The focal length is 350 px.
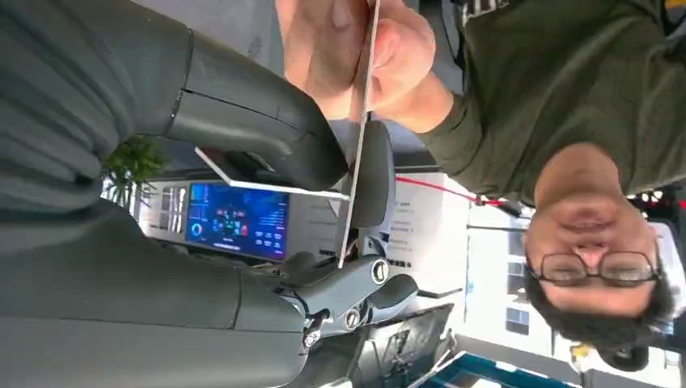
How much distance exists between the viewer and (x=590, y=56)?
2.064 ft

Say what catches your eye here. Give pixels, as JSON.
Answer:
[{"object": "thin white card", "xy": [356, 152]}]

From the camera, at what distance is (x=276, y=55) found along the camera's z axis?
1238 mm
